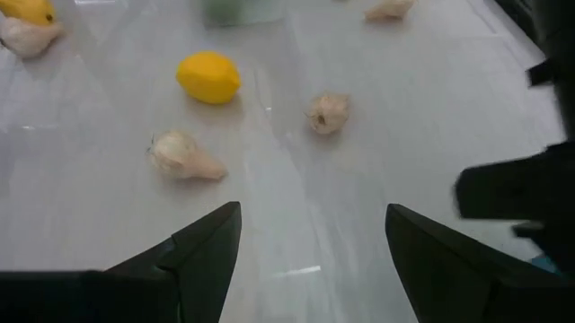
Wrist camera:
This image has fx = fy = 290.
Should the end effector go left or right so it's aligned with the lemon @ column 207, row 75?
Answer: left
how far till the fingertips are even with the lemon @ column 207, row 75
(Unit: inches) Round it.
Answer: about 8 inches
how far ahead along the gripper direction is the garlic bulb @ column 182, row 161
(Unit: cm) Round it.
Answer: about 13 centimetres
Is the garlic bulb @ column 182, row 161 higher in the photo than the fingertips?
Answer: yes
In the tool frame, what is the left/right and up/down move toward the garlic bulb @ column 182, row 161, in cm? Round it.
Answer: left 10 centimetres and down 3 centimetres
